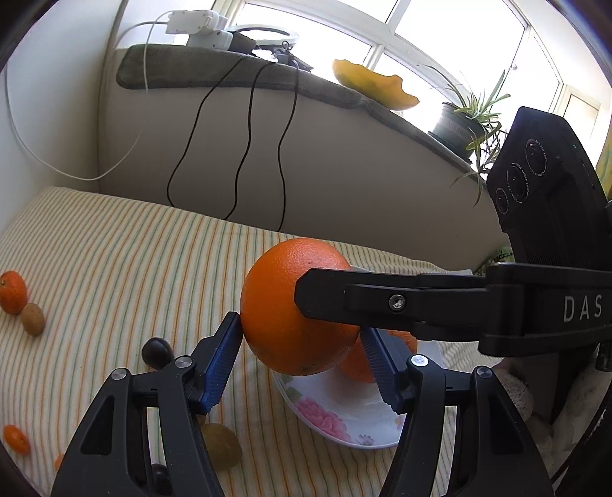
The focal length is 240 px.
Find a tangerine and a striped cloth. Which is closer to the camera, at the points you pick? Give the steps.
Tangerine: pixel (294, 344), depth ≈ 9.1 cm
Striped cloth: pixel (118, 273), depth ≈ 16.5 cm
Comparison: 9.1 < 16.5
Answer: tangerine
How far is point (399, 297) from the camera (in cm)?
6.1
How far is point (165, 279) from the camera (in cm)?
18.3
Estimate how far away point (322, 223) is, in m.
0.497
